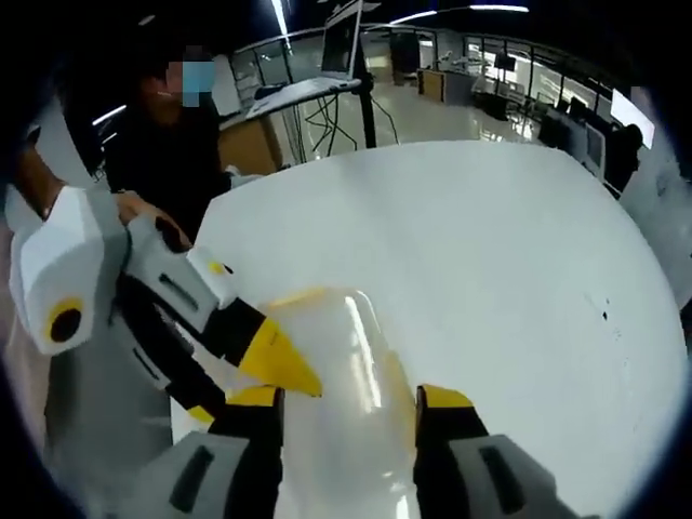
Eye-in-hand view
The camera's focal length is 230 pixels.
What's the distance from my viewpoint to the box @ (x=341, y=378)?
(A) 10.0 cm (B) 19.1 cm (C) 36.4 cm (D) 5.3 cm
B
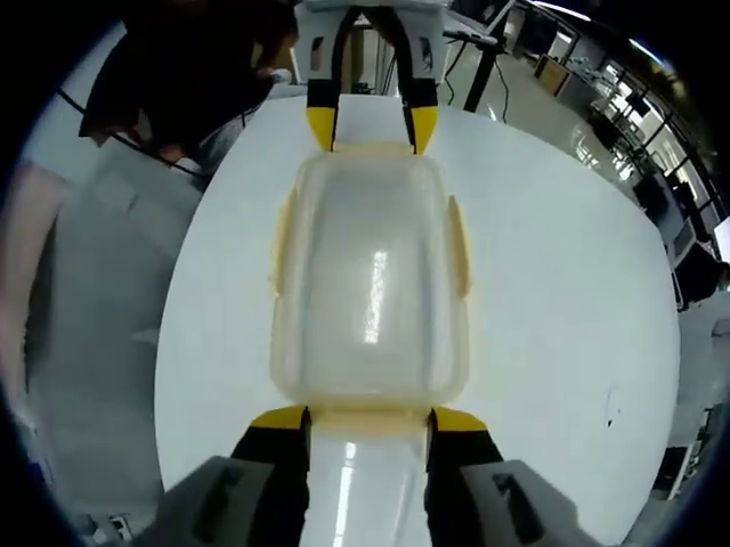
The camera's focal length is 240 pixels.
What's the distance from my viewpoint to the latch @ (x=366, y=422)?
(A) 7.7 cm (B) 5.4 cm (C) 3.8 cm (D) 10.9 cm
D
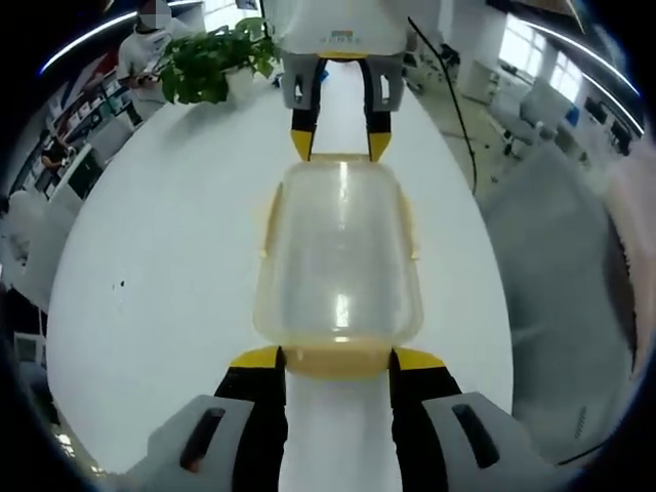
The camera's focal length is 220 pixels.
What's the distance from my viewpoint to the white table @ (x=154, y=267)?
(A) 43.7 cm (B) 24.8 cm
B
